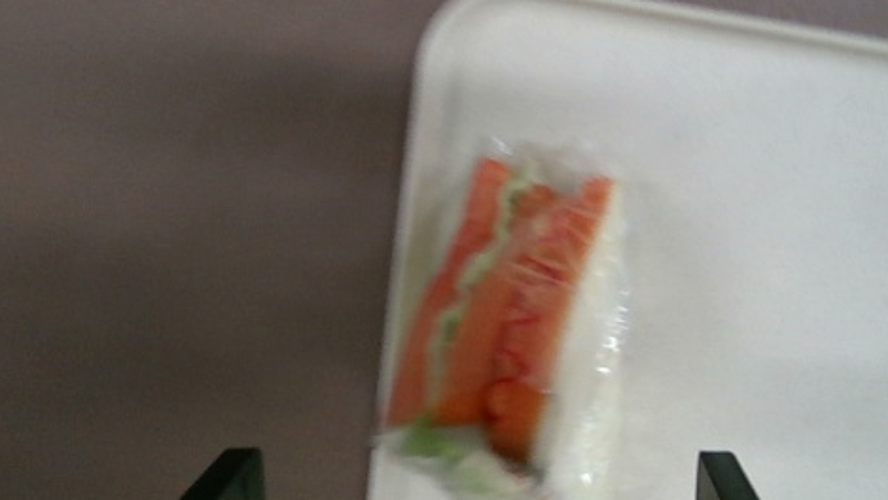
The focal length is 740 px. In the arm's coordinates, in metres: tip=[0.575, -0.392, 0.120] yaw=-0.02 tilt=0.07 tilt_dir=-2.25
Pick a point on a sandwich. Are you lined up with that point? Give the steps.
Sandwich: at (515, 328)
Spot straight below the gripper: (513, 331)
Offset right in the picture ≈ 0.001 m
Offset up in the picture ≈ 0.001 m
Picture right, in the arm's axes = (cos(yaw), sin(yaw)) = (cos(-0.02), sin(-0.02)) = (1.000, -0.020)
Picture up, in the arm's axes = (-sin(yaw), cos(yaw)) = (0.020, 1.000)
Move = offset right × picture right + offset up × picture up = 0.001 × (1.000, -0.020) + 0.001 × (0.020, 1.000) = (0.001, 0.001) m
New position = tip + move = (0.575, -0.392) + (0.001, 0.001) = (0.576, -0.391) m
Length of the move = √(0.001² + 0.001²) = 0.001 m
Lined up (within 0.02 m)? 0.001 < 0.02, so yes
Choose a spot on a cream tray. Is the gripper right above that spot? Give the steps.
Cream tray: at (879, 294)
Spot straight below the gripper: (513, 331)
Offset right in the picture ≈ 0.136 m
Offset up in the picture ≈ 0.000 m
Picture right, in the arm's axes = (cos(yaw), sin(yaw)) = (cos(-0.02), sin(-0.02)) = (1.000, -0.020)
Picture up, in the arm's axes = (-sin(yaw), cos(yaw)) = (0.020, 1.000)
Move = offset right × picture right + offset up × picture up = 0.136 × (1.000, -0.020) + 0.000 × (0.020, 1.000) = (0.136, -0.003) m
New position = tip + move = (0.575, -0.392) + (0.136, -0.003) = (0.711, -0.395) m
Length of the move = √(0.136² + (-0.003)²) = 0.136 m
Lined up (within 0.02 m)? 0.136 ≥ 0.02, so no
